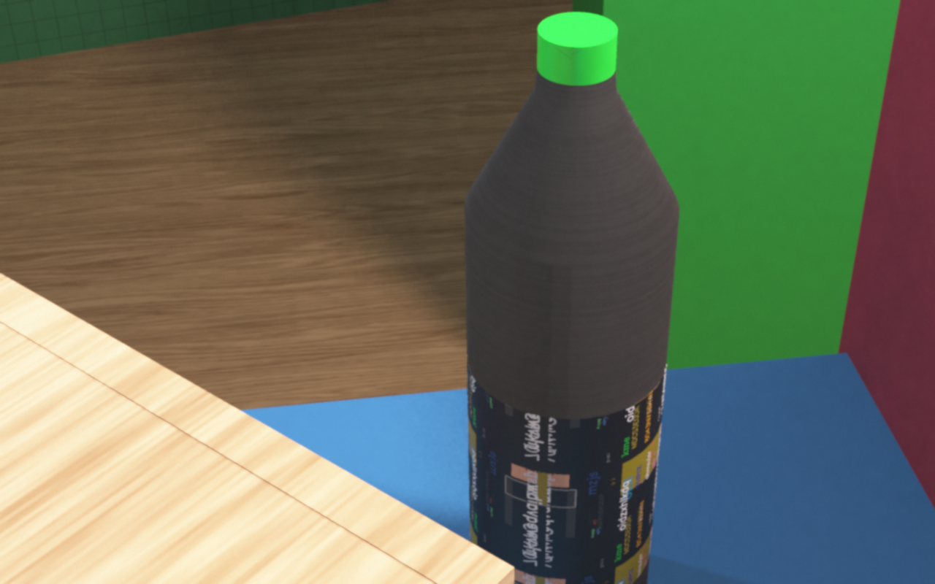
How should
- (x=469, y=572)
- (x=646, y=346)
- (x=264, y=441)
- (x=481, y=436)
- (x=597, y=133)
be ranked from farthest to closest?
(x=481, y=436) > (x=646, y=346) > (x=597, y=133) > (x=264, y=441) > (x=469, y=572)

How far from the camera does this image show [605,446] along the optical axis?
60.8 centimetres

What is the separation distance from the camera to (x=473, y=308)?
1.957 feet

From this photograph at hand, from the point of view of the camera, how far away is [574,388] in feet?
1.924

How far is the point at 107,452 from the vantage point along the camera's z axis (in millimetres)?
427

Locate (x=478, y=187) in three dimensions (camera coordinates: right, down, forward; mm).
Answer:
(5, -42, 578)

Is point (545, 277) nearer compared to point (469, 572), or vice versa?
point (469, 572)

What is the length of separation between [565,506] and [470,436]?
54mm

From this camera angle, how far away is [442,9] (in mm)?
3115

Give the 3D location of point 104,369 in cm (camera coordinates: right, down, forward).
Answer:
(-11.6, 2.5, 45.8)

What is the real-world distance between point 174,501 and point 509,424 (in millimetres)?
224

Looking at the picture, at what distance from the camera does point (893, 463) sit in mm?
797

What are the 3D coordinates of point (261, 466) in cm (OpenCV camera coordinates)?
(-6.0, 5.1, 42.0)

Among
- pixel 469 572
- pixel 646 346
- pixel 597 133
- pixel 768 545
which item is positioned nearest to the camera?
pixel 469 572

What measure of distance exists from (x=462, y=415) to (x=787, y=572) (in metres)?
0.209

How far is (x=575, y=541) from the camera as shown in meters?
0.638

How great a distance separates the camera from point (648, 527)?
0.668 metres

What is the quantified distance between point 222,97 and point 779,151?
1391mm

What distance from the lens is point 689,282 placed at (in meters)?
1.824

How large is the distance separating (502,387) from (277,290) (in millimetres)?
1703

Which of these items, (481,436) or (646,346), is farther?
(481,436)

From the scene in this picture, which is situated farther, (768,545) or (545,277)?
(768,545)

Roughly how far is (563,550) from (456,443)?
0.184m
